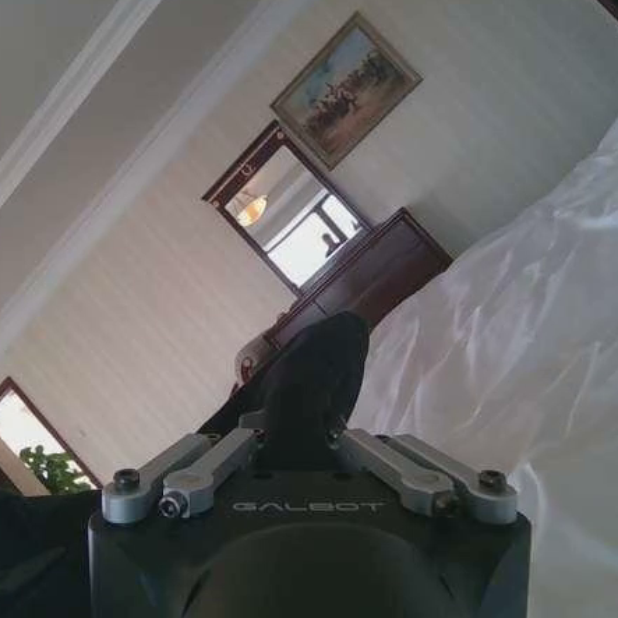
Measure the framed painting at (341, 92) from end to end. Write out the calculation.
Physical size ≈ 80.2 cm
Opposite edges: (296, 137), (390, 45)
Size in pixels = √((390 - 296)² + (137 - 45)²) = 132 px
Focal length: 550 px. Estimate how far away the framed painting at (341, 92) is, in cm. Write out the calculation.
Distance = focal length × physical size / size in pixels = 550 × 80.2 / 132 = 334.2 cm
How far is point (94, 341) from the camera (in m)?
4.285
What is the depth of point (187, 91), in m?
3.679
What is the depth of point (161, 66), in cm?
323.2
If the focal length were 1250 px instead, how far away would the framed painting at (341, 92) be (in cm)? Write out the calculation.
Distance = focal length × physical size / size in pixels = 1250 × 80.2 / 132 = 759.5 cm
